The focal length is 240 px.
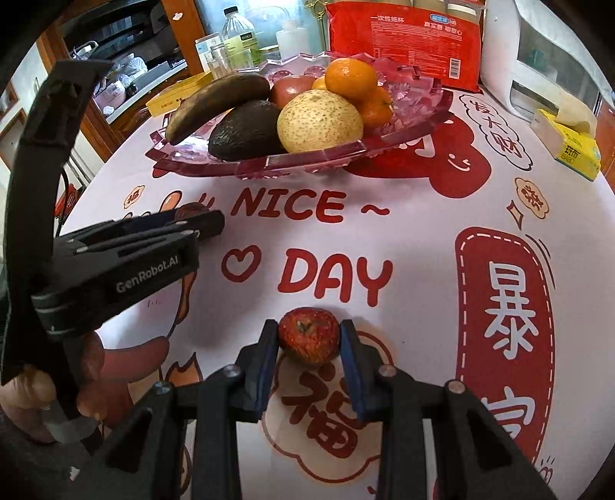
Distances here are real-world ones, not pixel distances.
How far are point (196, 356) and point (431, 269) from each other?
16.4 centimetres

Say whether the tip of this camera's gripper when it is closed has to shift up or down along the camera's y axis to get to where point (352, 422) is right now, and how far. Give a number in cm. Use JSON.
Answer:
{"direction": "down", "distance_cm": 4.9}

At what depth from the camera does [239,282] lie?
0.506 feet

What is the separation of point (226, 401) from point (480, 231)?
0.632 ft

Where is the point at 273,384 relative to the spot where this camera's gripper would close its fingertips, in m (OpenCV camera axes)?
(-0.021, 0.032, -0.009)

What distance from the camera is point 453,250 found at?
14.2cm

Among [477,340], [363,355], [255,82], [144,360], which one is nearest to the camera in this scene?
[363,355]

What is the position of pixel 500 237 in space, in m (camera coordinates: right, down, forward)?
(0.153, -0.022, 0.140)

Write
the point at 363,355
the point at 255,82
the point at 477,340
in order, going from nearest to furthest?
the point at 363,355, the point at 477,340, the point at 255,82

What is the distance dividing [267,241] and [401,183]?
118 millimetres

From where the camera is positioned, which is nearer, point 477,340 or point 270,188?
point 477,340

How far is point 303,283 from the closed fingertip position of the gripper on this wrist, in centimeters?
3.1

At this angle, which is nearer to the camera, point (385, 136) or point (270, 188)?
point (385, 136)

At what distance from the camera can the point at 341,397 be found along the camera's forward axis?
4.43 inches

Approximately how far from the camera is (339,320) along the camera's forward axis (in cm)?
13.3

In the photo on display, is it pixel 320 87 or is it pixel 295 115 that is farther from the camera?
pixel 320 87

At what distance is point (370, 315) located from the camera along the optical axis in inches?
5.20

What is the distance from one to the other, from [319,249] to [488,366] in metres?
0.138

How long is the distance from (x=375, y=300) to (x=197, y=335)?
0.117 m

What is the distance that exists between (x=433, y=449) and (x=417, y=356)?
0.196 feet

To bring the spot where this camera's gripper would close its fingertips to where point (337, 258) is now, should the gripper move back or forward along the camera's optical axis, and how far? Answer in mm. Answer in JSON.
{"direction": "forward", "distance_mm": 23}

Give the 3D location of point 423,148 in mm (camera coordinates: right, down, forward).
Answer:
(117, -118, 197)

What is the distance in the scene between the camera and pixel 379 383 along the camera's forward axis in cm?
7.3

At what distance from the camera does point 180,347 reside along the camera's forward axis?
0.137 metres

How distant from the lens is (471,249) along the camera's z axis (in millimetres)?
140

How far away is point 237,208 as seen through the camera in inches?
7.38

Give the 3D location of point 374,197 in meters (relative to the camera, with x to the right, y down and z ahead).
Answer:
(0.052, -0.052, 0.172)
